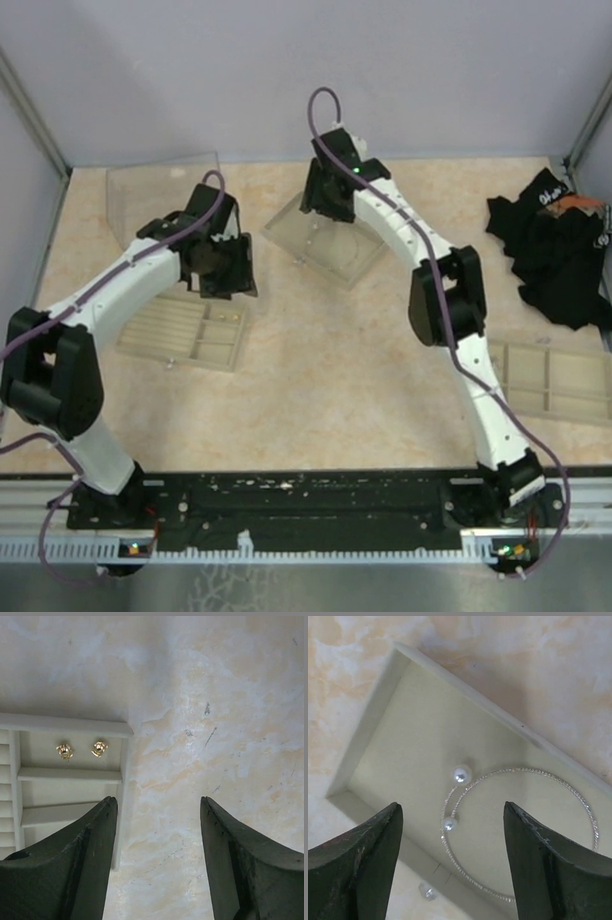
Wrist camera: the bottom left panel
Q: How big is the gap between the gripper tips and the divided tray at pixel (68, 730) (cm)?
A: 8.6 cm.
